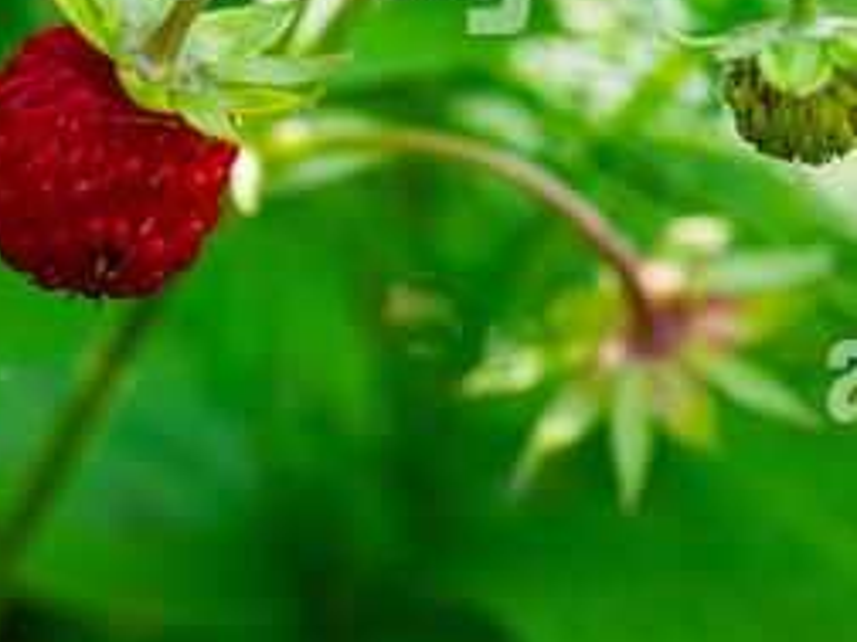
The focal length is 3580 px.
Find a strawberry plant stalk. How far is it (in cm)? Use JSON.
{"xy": [494, 168], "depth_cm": 20.1}
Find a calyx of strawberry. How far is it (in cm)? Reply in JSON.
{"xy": [202, 56], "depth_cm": 16.6}
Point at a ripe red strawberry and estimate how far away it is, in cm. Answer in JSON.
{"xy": [86, 174], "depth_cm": 16.4}
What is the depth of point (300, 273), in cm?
26.7
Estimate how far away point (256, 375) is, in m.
0.26
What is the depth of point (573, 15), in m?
0.23
